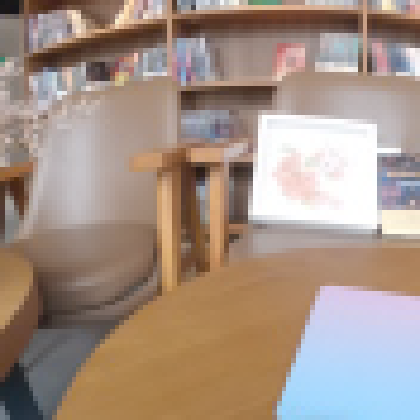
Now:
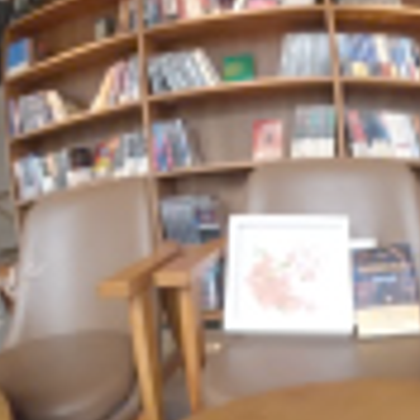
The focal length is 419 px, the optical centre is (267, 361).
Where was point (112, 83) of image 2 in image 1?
[136, 1]
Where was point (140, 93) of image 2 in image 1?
[165, 10]
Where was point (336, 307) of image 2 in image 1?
[361, 205]
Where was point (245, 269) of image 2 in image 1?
[273, 163]
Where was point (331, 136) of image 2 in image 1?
[355, 63]
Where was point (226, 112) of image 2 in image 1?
[250, 34]
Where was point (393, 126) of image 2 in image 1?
[417, 60]
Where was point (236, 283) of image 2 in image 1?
[263, 176]
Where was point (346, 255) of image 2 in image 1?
[373, 158]
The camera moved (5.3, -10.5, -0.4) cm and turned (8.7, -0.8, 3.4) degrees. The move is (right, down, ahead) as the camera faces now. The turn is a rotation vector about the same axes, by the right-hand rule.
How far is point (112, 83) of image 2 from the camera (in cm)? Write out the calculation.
Match in image 1: (136, 1)
Lens distortion: too large to triangulate
Depth ~ 156.5 cm
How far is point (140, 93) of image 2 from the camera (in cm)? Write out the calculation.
Match in image 1: (165, 10)
Lens distortion: too large to triangulate
Depth ~ 154.4 cm
